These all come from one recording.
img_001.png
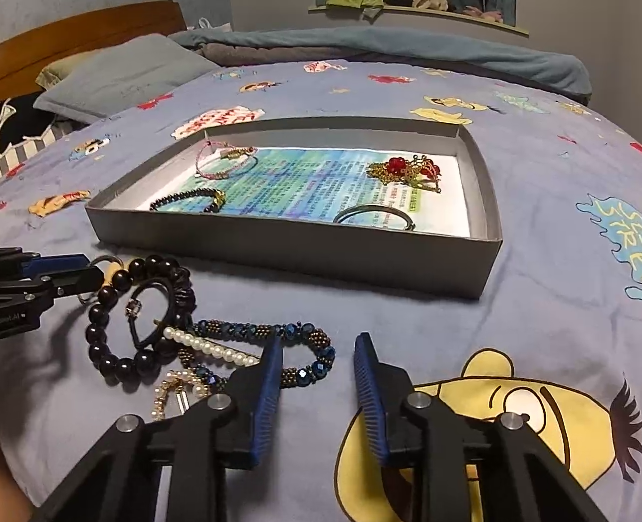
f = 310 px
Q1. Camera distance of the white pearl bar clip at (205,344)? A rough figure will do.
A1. Roughly 0.13 m from the viewpoint.

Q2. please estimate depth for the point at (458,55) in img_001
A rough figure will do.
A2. 0.86 m, roughly.

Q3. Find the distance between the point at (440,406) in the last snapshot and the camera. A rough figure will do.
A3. It's roughly 0.07 m from the lens.

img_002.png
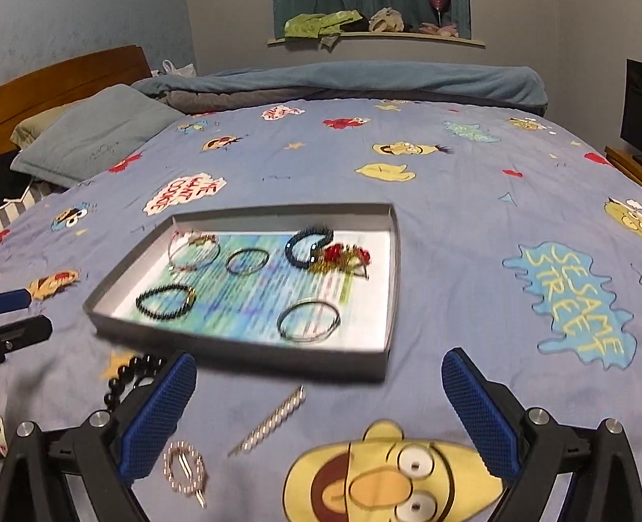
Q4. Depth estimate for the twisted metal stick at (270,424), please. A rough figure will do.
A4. I'd say 0.18 m.

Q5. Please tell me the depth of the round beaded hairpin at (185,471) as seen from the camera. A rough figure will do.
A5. Approximately 0.16 m.

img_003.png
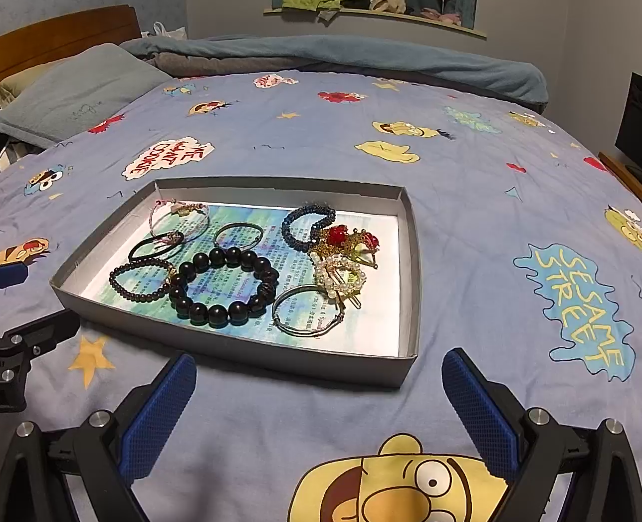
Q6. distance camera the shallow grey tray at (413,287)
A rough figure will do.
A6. It's about 0.20 m away.

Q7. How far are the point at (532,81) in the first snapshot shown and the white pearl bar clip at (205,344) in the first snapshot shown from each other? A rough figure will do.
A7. It's about 1.27 m.

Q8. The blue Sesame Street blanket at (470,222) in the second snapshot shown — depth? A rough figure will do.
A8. 0.34 m.

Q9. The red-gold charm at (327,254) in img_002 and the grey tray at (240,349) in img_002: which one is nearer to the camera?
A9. The grey tray is closest.

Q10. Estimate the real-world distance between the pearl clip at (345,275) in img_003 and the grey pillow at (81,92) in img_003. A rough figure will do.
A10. Best guess: 1.07 m.

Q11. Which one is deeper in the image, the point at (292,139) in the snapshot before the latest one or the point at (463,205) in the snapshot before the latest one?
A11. The point at (292,139) in the snapshot before the latest one is further.

